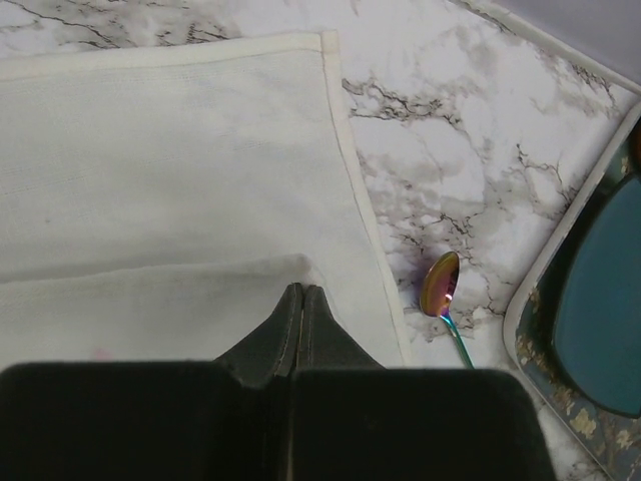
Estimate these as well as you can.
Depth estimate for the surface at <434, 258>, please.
Approximately 10.7 in.
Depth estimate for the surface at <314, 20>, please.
Approximately 8.5 in.
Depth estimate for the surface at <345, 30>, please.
Approximately 8.8 in.
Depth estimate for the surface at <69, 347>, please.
Approximately 6.9 in.
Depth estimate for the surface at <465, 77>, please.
Approximately 10.6 in.
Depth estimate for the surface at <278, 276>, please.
Approximately 8.3 in.
